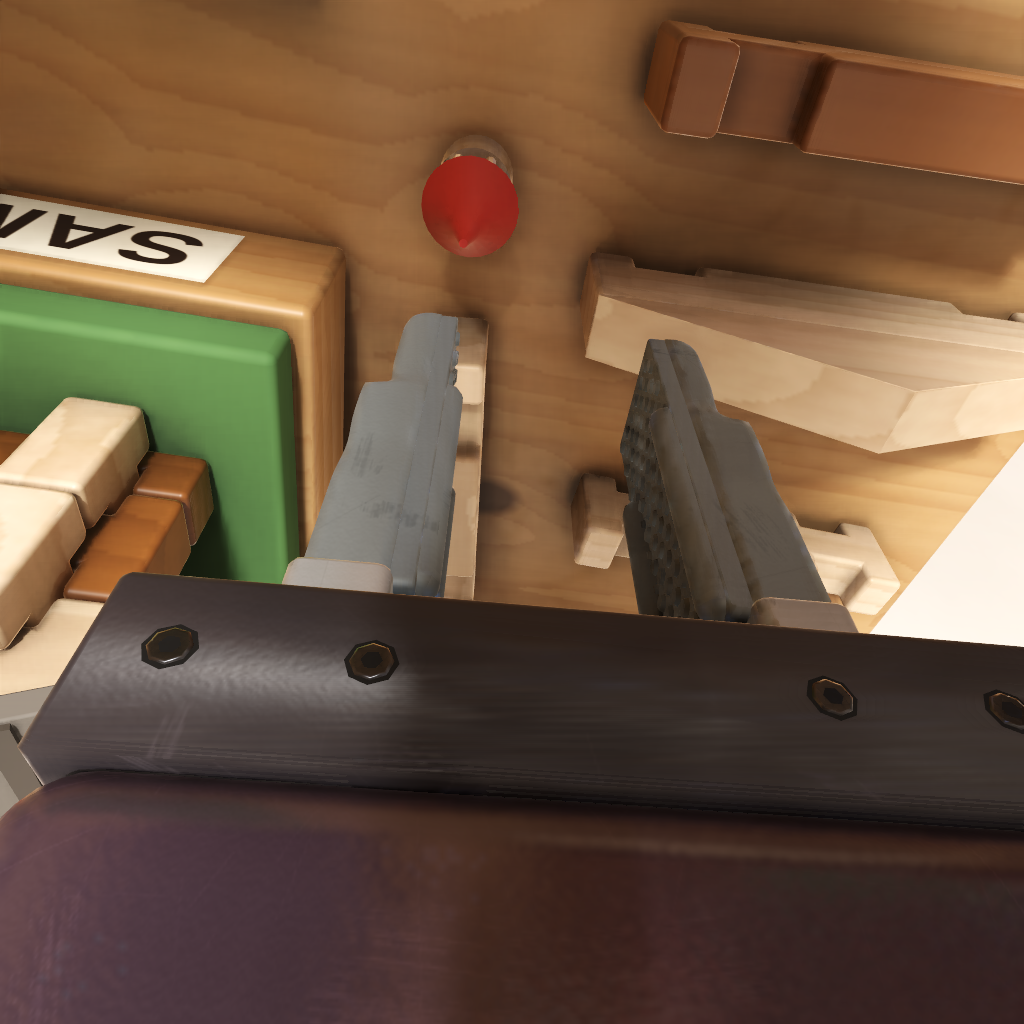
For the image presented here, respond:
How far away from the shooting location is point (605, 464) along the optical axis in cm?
27.9

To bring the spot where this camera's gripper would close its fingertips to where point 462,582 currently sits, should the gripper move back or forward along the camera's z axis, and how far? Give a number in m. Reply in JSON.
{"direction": "forward", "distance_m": 0.136}

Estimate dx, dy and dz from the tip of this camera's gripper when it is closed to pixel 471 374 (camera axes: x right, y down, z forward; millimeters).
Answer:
(-20, -15, 62)

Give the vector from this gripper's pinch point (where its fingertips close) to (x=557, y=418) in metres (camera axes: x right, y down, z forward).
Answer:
(0.010, -0.008, 0.114)

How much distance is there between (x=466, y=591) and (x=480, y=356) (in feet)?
0.365

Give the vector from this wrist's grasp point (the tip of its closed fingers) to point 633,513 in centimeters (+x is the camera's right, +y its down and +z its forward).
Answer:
(1.7, 2.8, -1.6)

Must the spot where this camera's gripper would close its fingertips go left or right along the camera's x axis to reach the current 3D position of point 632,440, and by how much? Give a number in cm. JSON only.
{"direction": "right", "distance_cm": 1.9}

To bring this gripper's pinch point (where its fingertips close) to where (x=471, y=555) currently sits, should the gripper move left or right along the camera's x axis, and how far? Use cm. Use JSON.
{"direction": "left", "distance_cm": 2.3}

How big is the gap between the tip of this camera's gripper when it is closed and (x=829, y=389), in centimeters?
8.5

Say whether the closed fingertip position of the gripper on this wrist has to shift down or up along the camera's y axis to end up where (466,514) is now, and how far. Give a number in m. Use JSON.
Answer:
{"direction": "down", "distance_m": 0.029}

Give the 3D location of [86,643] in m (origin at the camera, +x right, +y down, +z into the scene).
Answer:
(-0.037, 0.012, 0.060)

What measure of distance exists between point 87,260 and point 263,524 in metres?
0.085

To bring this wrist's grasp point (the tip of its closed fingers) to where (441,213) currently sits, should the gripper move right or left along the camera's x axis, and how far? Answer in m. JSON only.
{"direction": "left", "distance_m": 0.025}

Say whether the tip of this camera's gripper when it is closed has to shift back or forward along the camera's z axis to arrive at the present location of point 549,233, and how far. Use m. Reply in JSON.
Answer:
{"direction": "forward", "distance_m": 0.068}

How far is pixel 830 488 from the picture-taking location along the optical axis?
11.22 inches

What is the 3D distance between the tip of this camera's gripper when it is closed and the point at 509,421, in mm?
116

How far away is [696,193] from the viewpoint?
211mm

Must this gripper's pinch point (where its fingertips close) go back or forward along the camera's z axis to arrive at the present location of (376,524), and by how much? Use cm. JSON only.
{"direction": "back", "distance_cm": 6.2}

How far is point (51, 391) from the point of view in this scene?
18.1cm
